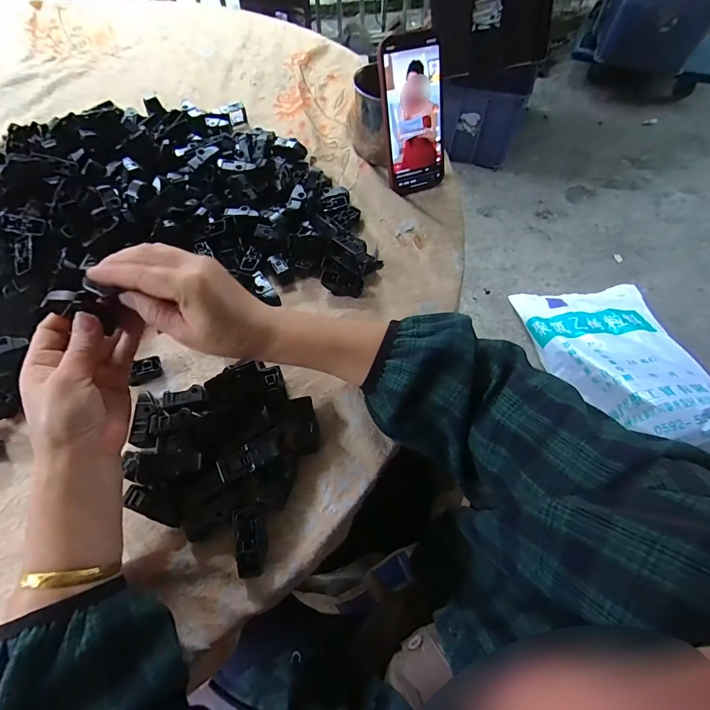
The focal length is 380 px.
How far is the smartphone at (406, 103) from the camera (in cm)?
45.1
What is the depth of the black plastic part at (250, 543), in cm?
29.6
